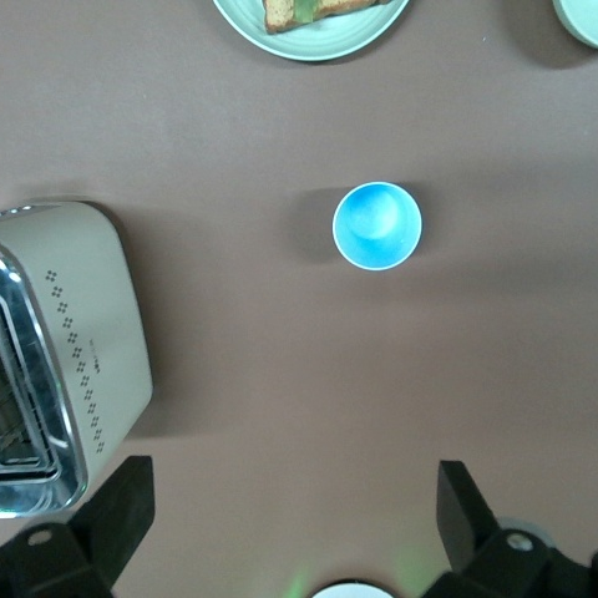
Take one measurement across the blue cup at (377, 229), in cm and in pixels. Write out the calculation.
True span ≈ 8.5 cm
Edges: (377, 182), (377, 269)
Apparent span = 269 - 182 = 87 px
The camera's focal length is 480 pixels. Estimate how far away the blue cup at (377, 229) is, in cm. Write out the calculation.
Distance = focal length × true span / apparent span = 480 × 8.5 / 87 = 46.9 cm
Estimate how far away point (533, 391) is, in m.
0.558
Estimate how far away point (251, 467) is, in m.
0.603
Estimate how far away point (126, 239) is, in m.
0.513
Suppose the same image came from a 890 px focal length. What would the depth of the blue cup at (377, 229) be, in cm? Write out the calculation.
Distance = focal length × true span / apparent span = 890 × 8.5 / 87 = 87.0 cm
